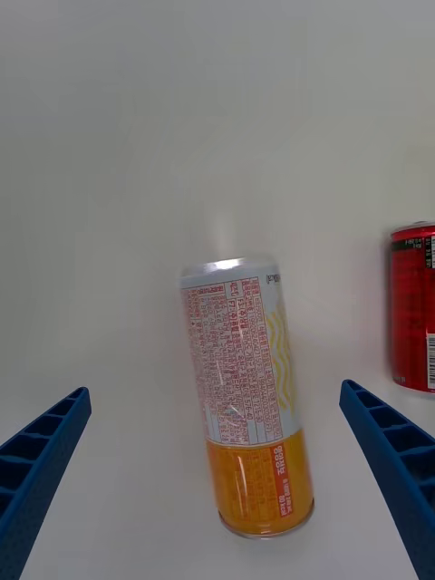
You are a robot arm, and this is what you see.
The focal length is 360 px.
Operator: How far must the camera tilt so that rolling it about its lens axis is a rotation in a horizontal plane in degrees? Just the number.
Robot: 16
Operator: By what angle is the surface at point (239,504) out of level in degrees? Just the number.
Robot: 44
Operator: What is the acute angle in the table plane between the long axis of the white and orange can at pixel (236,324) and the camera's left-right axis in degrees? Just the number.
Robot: 81
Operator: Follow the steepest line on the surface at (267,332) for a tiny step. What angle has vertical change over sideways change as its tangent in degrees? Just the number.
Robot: 11
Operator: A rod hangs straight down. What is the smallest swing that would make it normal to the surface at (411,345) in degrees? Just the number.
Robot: 81
